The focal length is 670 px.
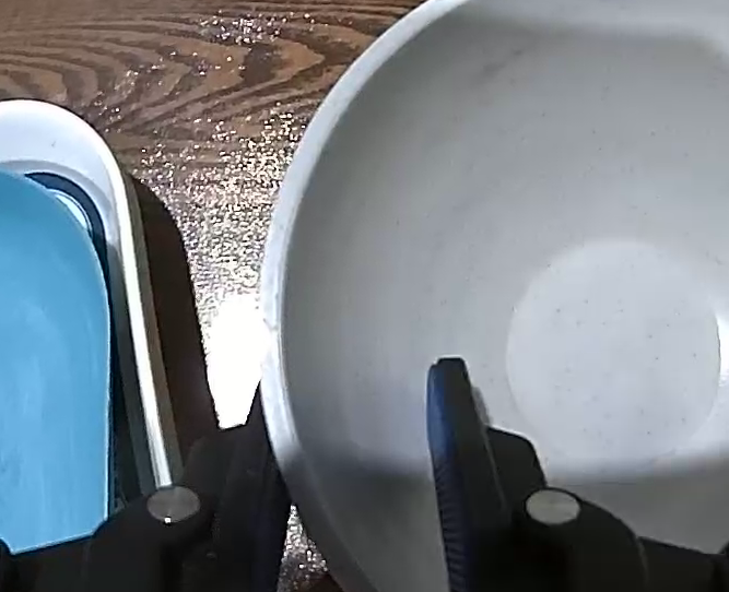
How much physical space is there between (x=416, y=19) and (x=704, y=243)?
0.087 metres

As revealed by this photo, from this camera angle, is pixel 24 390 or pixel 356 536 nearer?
pixel 356 536

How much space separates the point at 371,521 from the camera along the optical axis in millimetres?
104

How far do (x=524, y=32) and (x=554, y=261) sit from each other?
53 millimetres

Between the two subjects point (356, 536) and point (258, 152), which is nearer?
point (356, 536)

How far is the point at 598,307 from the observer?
147 mm

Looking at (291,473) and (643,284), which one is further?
(643,284)

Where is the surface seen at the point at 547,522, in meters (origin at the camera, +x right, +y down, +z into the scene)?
(0.022, 0.028, 0.076)

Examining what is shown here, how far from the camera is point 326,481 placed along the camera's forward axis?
9.7 centimetres

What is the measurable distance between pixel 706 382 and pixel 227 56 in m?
0.153

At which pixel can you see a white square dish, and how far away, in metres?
(15, 131), 0.145 metres

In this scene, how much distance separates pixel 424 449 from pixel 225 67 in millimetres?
117

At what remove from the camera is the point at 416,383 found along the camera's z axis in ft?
0.427

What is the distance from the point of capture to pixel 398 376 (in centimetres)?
12.7

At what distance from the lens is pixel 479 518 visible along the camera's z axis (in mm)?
80

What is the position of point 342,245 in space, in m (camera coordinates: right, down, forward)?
(-0.004, -0.009, 0.114)

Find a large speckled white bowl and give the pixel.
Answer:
[624,197]

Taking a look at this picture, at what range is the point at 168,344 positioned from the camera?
156 millimetres

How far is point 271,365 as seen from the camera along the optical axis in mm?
97
